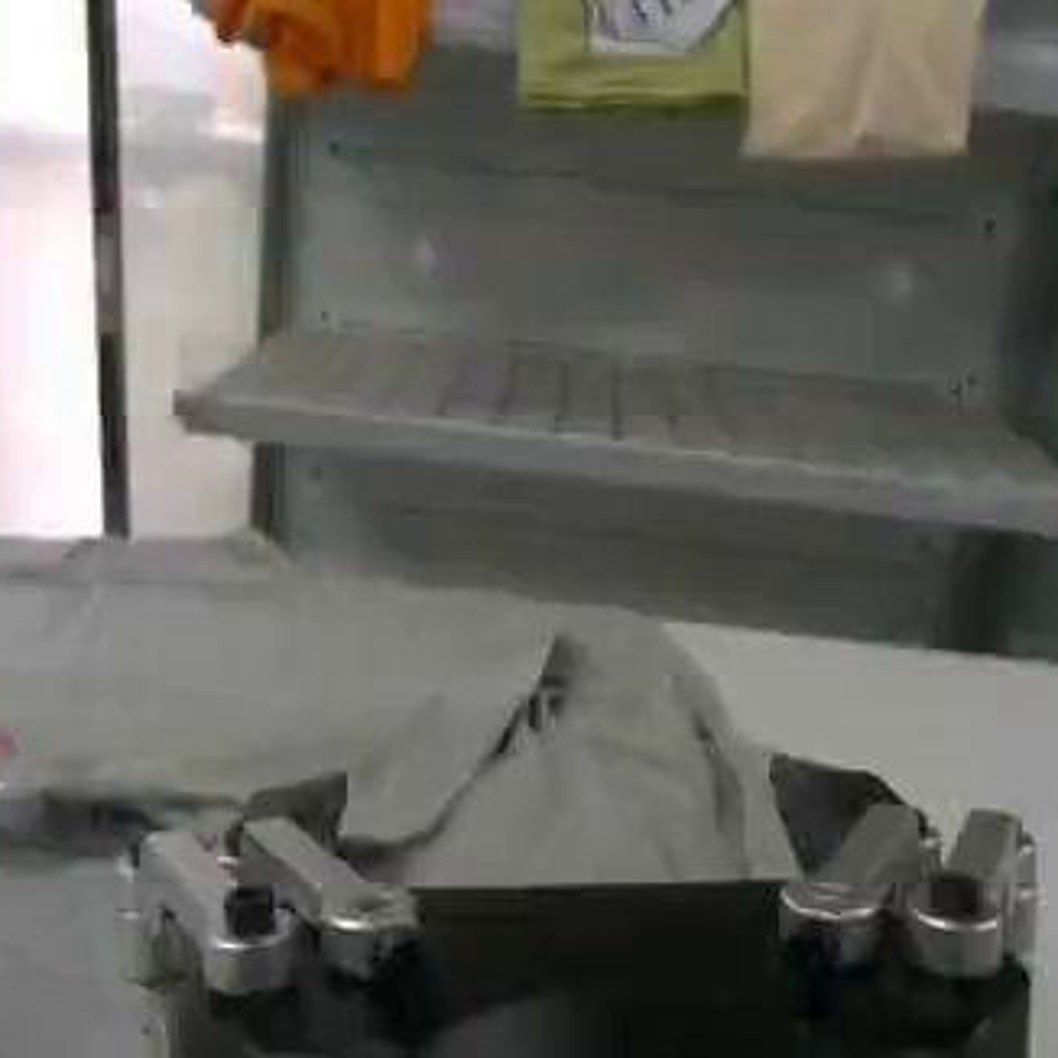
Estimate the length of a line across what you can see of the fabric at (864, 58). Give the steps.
True size ≈ 18.5 cm
Endpoints: (751, 54), (975, 62)
Size in pixels = √((975 - 751)² + (62 - 54)²) = 224 px
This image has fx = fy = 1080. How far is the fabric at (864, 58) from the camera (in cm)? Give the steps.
Depth = focal length · true size / size in pixels = 1080 · 18.5 / 224 = 89.2 cm
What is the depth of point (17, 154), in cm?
152.4
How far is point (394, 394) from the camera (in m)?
1.073
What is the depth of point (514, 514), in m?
1.395
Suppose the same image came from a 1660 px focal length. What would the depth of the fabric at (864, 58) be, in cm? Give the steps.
Depth = focal length · true size / size in pixels = 1660 · 18.5 / 224 = 137.1 cm
